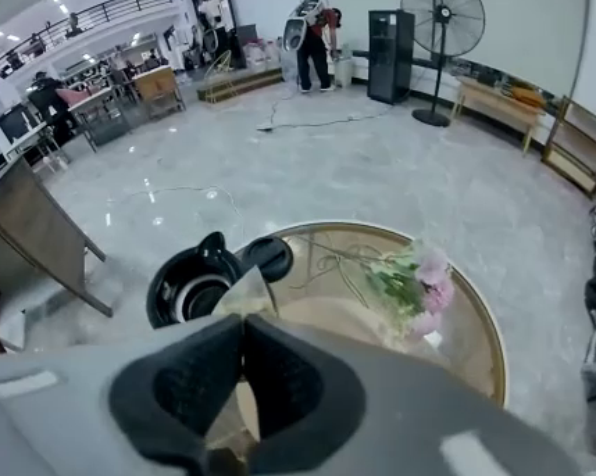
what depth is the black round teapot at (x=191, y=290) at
7.9 inches
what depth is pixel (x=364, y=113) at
81.3 inches
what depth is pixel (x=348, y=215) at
45.2 inches
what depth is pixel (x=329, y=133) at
69.2 inches
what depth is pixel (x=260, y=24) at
122.1 inches
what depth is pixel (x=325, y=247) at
18.4 inches
